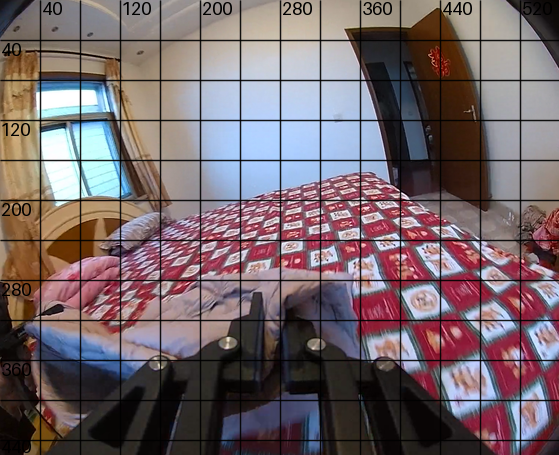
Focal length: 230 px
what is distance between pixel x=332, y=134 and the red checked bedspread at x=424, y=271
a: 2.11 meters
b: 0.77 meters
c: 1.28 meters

a: 2.11 meters

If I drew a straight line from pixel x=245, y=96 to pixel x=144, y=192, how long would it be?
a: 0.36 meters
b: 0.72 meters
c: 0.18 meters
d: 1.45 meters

d: 1.45 meters

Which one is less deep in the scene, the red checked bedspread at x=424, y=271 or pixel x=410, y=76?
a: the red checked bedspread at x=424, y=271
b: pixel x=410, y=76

a: the red checked bedspread at x=424, y=271

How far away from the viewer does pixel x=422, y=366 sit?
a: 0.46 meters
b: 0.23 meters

b: 0.23 meters

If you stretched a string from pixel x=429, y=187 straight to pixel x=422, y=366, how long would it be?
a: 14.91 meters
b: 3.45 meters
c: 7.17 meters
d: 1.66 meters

b: 3.45 meters

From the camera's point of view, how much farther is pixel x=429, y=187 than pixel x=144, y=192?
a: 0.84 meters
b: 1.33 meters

a: 0.84 meters

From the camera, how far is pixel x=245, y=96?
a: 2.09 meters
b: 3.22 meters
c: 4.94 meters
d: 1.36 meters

a: 2.09 meters

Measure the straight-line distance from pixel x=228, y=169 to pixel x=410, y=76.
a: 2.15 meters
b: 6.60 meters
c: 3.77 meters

c: 3.77 meters

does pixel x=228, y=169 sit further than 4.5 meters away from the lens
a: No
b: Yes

a: No

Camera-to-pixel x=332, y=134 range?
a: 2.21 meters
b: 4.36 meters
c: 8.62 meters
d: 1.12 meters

a: 2.21 meters

